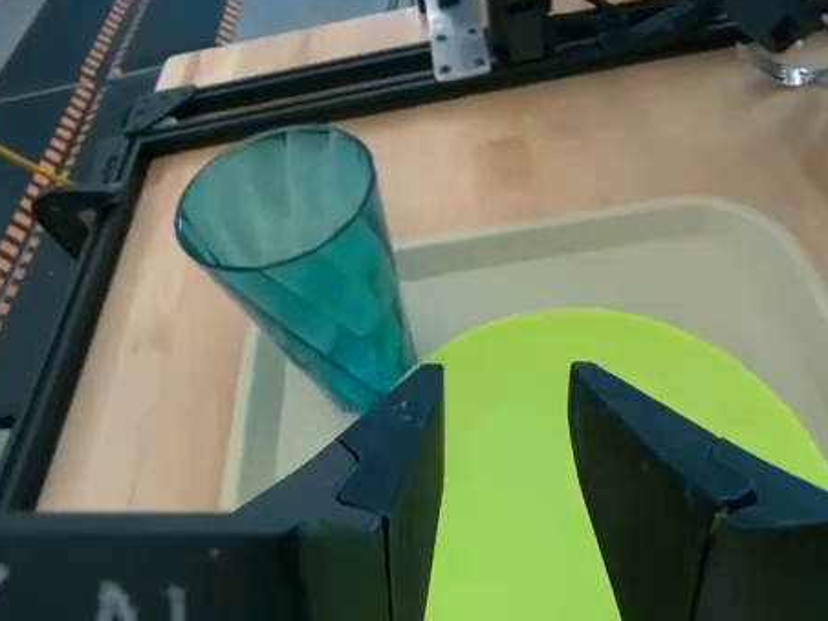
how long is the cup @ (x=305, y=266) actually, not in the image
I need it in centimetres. Looks like 13.8 cm.
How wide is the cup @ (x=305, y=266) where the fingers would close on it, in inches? roughly 3.1 in
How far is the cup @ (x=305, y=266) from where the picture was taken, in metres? About 0.242 m from the camera.
